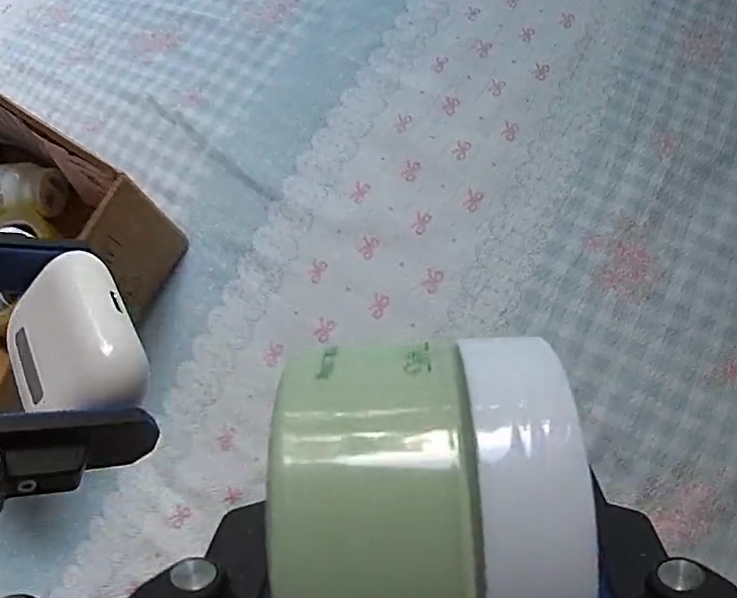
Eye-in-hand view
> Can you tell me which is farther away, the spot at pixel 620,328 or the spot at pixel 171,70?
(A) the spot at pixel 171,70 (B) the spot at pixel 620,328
(A)
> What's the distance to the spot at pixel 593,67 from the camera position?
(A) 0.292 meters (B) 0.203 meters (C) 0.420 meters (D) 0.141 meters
(C)
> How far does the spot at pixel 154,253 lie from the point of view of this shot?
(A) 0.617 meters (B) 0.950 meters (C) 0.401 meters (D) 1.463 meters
(C)
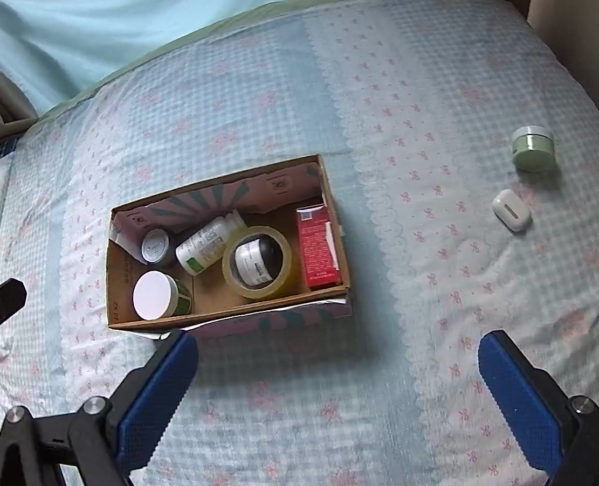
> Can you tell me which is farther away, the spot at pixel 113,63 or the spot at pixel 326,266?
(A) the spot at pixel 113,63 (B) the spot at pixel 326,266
(A)
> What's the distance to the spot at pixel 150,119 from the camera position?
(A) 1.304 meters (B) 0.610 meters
(B)
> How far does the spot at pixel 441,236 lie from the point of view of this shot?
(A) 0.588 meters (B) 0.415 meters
(B)
